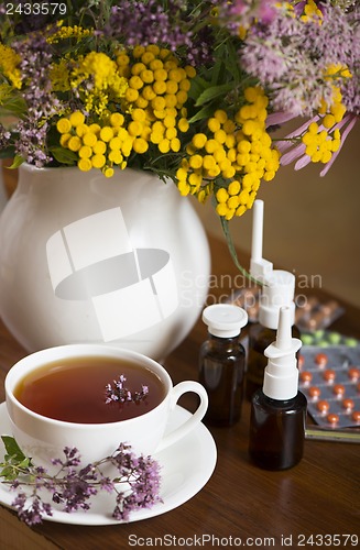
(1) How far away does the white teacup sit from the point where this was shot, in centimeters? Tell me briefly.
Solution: 69.5 cm or so.
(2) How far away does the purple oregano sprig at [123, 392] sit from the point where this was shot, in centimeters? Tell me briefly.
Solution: 73.3 cm or so.
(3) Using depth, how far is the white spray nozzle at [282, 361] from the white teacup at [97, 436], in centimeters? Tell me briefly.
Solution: 11.7 cm or so.
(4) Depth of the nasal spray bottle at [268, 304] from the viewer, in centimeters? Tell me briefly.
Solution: Estimated at 82.1 cm.
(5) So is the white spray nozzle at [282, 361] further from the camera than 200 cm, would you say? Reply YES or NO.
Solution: NO
